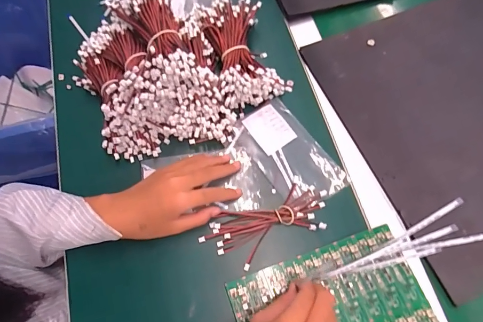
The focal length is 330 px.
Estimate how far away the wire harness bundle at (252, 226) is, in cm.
37.4
